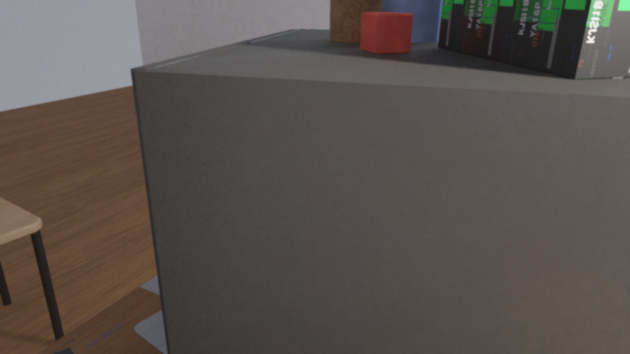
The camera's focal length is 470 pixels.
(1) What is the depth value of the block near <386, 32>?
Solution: 329 millimetres
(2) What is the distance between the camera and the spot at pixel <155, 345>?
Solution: 519 millimetres
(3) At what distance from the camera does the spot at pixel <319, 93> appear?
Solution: 234 millimetres
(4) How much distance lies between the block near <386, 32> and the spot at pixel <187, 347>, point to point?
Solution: 256 millimetres
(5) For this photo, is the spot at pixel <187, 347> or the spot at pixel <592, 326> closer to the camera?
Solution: the spot at pixel <592, 326>
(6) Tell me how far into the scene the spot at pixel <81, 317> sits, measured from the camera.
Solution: 1704 millimetres
